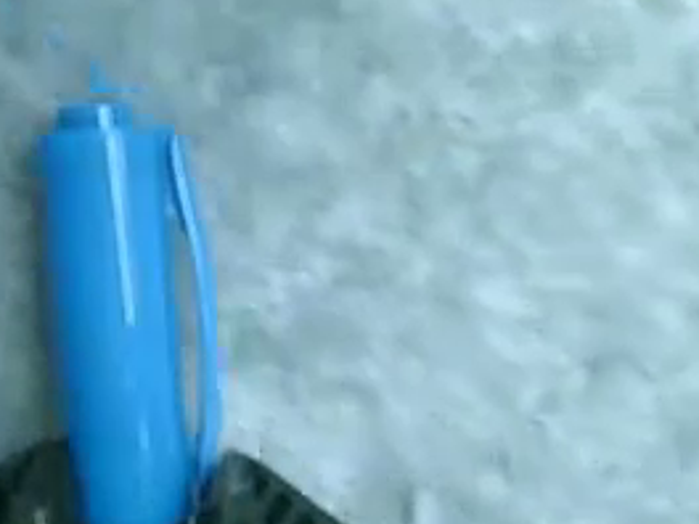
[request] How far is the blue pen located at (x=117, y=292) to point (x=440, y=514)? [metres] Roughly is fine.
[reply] 0.05 m.
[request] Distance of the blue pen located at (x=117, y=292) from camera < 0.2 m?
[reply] Yes.
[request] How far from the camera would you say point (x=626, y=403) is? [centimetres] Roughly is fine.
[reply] 14 cm.
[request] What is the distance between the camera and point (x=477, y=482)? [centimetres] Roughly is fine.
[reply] 14 cm.
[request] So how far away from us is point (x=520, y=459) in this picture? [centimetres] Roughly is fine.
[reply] 14 cm.
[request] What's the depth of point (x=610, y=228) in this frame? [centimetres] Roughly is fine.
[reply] 13 cm.
